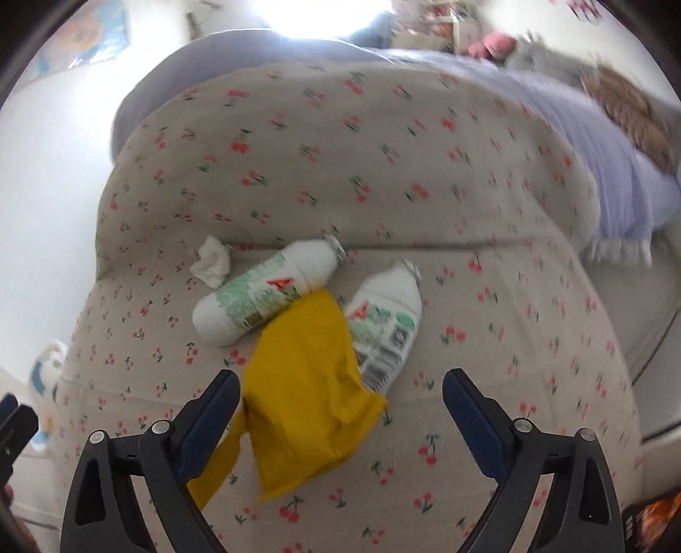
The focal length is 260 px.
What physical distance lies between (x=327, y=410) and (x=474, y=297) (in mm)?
141

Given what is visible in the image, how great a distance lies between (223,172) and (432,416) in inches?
8.32

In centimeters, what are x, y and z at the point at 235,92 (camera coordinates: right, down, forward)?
(-7.4, -14.2, 12.7)

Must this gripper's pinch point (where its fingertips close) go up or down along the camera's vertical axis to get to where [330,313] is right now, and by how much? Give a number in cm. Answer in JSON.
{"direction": "up", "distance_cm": 2.8}

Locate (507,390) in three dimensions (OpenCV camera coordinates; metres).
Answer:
(0.108, 0.060, 0.139)

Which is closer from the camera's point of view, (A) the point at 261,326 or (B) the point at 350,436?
(B) the point at 350,436

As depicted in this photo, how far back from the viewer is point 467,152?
0.162 m

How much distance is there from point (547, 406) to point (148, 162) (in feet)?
1.144

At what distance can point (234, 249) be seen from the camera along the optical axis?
216mm

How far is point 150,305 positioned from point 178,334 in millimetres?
61

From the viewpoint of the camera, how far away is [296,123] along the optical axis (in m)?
0.141

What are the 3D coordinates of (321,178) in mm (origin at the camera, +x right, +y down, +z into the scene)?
(-14, -82, 164)

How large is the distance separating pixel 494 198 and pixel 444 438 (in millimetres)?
190

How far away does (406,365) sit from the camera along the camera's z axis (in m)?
0.159

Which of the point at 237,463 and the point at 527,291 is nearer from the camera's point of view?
the point at 237,463

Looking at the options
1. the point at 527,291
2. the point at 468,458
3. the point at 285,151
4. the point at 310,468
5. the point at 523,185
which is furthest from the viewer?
the point at 523,185

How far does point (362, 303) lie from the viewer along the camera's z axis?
6.19 inches

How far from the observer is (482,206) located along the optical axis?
0.605 ft

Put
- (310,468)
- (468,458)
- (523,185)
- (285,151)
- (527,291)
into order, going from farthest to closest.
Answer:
1. (523,185)
2. (527,291)
3. (285,151)
4. (468,458)
5. (310,468)

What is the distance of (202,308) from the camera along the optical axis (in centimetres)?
16.3

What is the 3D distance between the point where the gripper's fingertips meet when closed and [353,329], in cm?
2.8

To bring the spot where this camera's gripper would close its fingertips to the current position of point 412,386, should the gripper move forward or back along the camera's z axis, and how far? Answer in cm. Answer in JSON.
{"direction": "forward", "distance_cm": 2.1}

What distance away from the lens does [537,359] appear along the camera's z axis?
14.6 cm

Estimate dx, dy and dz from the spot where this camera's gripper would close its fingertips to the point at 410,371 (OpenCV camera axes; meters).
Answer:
(0.041, 0.009, 0.027)

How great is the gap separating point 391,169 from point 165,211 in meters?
0.184

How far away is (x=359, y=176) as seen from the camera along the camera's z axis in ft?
0.540
